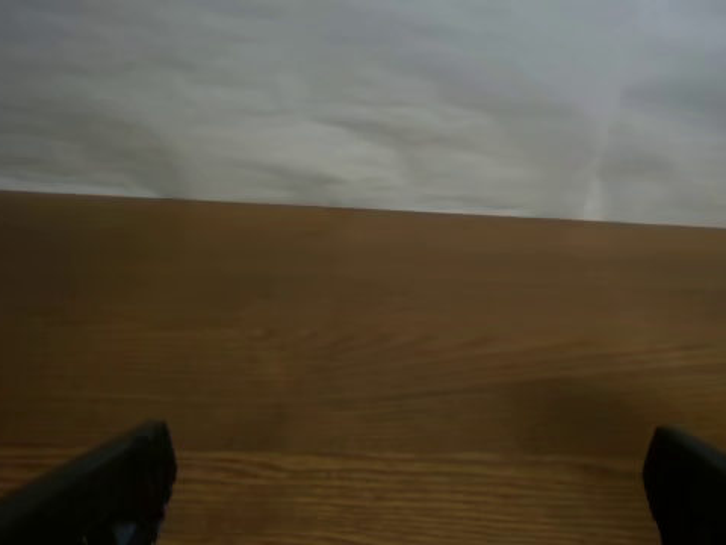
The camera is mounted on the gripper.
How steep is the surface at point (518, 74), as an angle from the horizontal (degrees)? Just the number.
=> 84
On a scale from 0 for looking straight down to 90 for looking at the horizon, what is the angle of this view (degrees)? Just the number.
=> 60
